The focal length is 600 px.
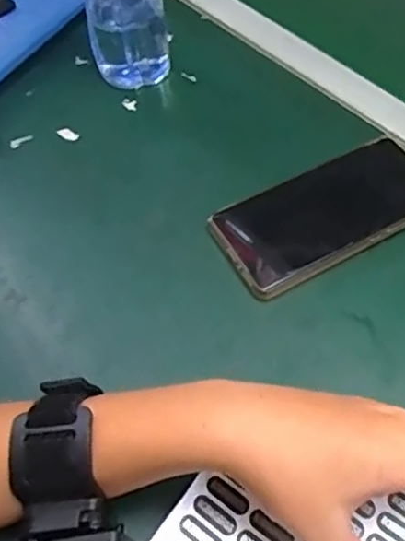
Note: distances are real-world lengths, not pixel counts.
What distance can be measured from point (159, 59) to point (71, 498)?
1.230ft

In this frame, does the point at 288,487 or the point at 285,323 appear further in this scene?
the point at 285,323

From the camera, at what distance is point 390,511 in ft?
1.013

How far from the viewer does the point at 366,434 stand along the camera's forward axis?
26.9 centimetres

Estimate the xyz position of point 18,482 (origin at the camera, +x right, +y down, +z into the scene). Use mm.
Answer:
(-78, 90, 275)

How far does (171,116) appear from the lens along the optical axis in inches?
20.19

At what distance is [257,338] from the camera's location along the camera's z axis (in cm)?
38.1

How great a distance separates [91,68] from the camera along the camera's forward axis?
21.12 inches

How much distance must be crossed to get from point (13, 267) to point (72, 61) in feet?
0.753

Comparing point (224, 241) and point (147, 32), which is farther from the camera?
point (147, 32)

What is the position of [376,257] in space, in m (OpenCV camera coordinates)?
(0.119, -0.009, 0.402)

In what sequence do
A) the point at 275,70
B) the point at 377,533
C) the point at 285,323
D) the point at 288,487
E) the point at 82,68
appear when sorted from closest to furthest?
the point at 288,487 < the point at 377,533 < the point at 285,323 < the point at 275,70 < the point at 82,68

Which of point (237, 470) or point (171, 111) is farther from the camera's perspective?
point (171, 111)

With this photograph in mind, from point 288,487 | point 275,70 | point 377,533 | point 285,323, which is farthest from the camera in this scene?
point 275,70

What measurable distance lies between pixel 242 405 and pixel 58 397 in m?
0.086

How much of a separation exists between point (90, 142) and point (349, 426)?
12.61 inches

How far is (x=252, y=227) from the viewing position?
0.419 metres

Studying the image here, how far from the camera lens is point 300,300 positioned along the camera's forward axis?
391 mm

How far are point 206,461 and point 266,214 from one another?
8.07 inches

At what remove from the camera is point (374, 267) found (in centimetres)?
39.9

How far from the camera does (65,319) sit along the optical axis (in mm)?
399

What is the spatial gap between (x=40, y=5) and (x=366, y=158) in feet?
1.175

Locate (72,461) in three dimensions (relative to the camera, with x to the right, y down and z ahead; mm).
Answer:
(-55, 80, 272)
